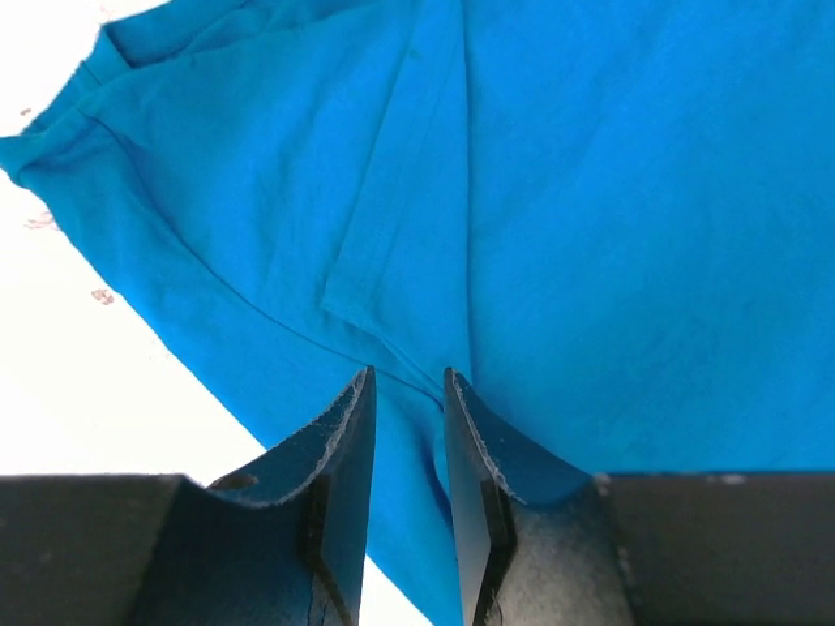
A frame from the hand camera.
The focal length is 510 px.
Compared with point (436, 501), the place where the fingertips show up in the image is higher.
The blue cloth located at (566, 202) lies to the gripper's right.
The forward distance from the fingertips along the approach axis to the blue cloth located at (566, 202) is 9.7 centimetres.
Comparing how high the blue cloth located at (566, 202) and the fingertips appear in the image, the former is higher.
